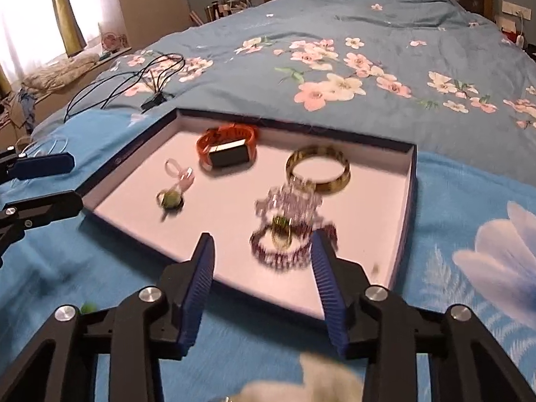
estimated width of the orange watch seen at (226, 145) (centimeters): 6.3
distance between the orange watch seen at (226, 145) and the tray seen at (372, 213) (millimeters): 156
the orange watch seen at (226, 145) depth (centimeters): 29.5
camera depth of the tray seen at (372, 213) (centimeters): 23.3
